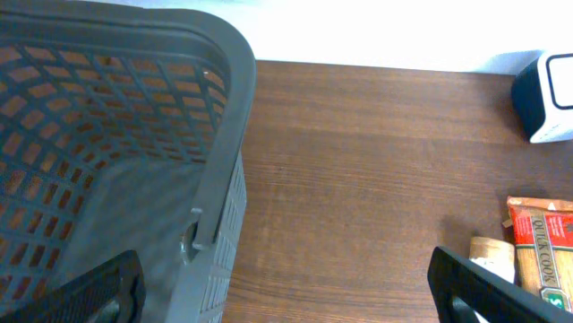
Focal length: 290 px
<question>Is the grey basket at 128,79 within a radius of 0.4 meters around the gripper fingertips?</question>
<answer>yep</answer>
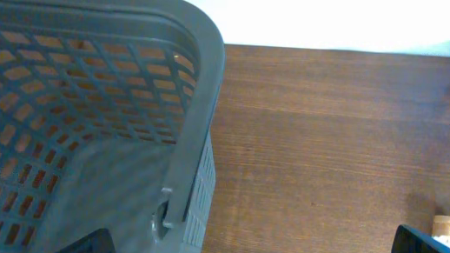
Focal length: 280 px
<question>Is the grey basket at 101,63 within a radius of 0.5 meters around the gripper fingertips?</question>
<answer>yep</answer>
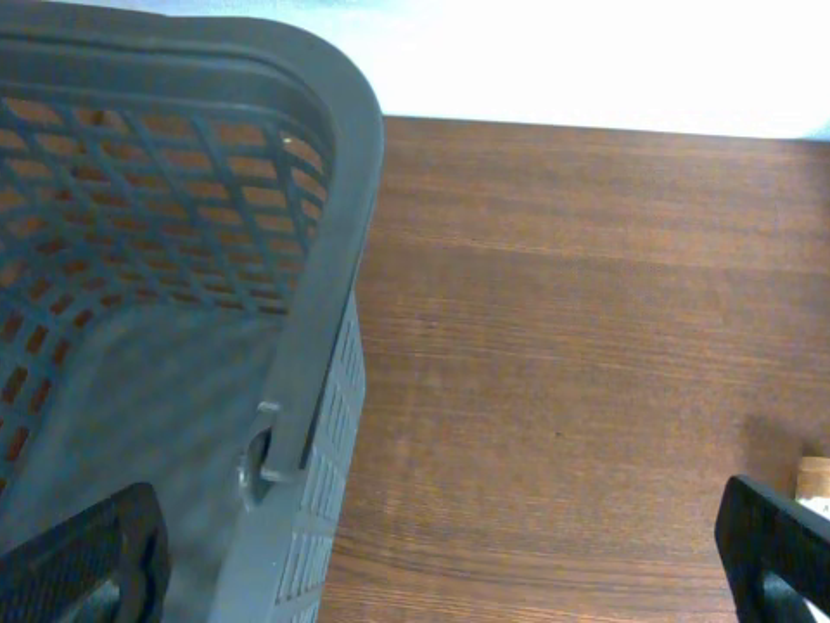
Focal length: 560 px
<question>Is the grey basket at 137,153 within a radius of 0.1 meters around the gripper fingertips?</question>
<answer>nope</answer>
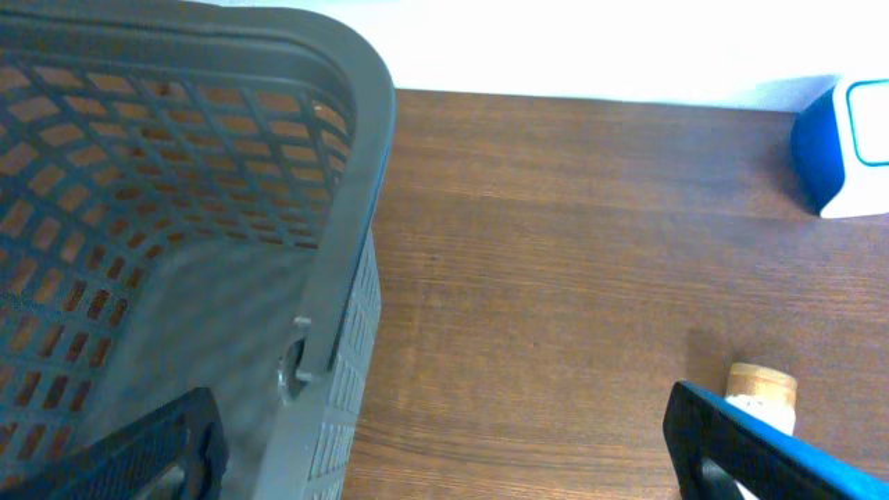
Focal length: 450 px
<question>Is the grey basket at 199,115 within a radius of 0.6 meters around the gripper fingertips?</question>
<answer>yep</answer>
